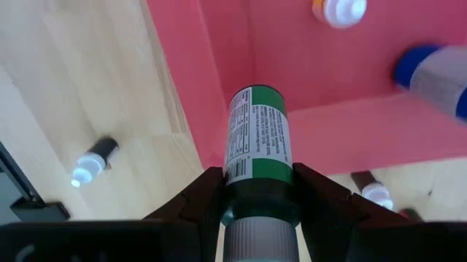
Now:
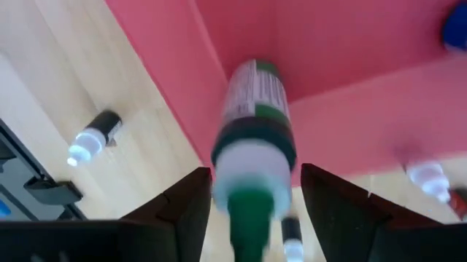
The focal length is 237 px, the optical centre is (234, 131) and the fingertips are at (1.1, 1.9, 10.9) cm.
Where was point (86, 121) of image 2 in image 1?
[86, 146]
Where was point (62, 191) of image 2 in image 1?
[50, 212]
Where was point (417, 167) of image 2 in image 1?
[371, 189]
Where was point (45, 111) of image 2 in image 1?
[46, 135]
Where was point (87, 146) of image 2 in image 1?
[89, 169]
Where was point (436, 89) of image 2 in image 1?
[390, 118]
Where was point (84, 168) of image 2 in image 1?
[76, 190]
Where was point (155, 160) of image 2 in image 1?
[146, 182]
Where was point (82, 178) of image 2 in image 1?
[71, 199]
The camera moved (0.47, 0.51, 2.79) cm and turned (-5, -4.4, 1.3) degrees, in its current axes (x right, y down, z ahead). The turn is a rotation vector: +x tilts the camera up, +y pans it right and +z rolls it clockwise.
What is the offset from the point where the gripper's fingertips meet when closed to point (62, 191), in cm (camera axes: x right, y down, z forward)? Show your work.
Same point in image 1: (50, 212)
Lens distortion: small
With the camera's turn undone = (50, 212) rotated by (5, 4.4, -1.3) degrees = (83, 190)
Shift in x = 83 − 62 = 21 px
Pixels from centre = 83 − 234 = -151 px
Depth = (focal length × move right − pixels from centre × move ahead) ÷ shift = (237 × 0.47 − (-151) × 2.79) ÷ 21 = (111.39 − (-421.29)) ÷ 21 = 532.68 ÷ 21 = 25.4 cm
Right of the camera ≈ -18.7 cm
Down from the camera ≈ 6.5 cm
From the fingertips = (right, down, depth) − fingertips = (-18.7, 6.5, 25.4) − (1.1, 1.9, 10.9) = (-19.8, 4.6, 14.5) cm
Between the fingers? no
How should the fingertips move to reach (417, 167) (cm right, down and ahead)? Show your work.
Same point in image 1: (371, 189)
Lens distortion: small
With the camera's turn undone = (371, 189) rotated by (5, 4.4, -1.3) degrees = (395, 166)
Shift in x = 395 − 417 = -22 px
Pixels from centre = 395 − 234 = 161 px
Depth = (focal length × move right − pixels from centre × move ahead) ÷ shift = (237 × 0.47 − 161 × 2.79) ÷ (-22) = (111.39 − 449.19) ÷ (-22) = -337.8 ÷ (-22) = 15.4 cm
Right of the camera ≈ 12.1 cm
Down from the camera ≈ 2.4 cm
From the fingertips = (right, down, depth) − fingertips = (12.1, 2.4, 15.4) − (1.1, 1.9, 10.9) = (11.0, 0.5, 4.5) cm
Between the fingers? no
